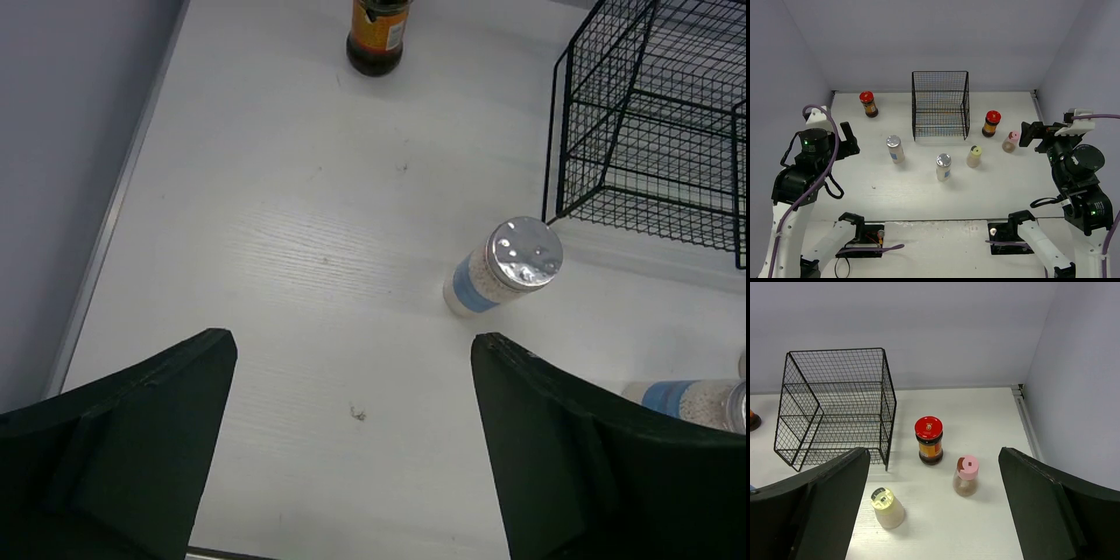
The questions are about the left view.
the silver-capped bottle seen at 502,270 left-right offset from the gripper axis (inches; count right as positive): +4.1
jaw tip to the red-lidded jar seen at 378,31 distance (inches): 16.9
the silver-capped bottle seen at 502,270 forward separation from the gripper tips along the tool axis (inches): 5.7
